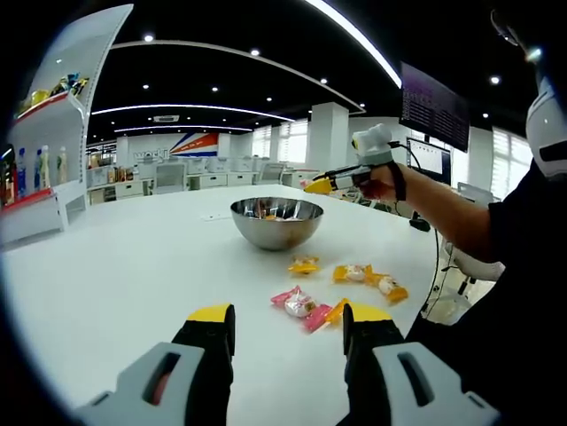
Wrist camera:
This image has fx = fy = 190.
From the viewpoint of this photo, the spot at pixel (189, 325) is 7.3 centimeters away.
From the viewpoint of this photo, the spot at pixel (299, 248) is 41.4 centimeters away.
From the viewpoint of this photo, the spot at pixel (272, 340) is 17.9 centimeters away.
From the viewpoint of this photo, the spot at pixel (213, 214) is 61.4 centimeters away.
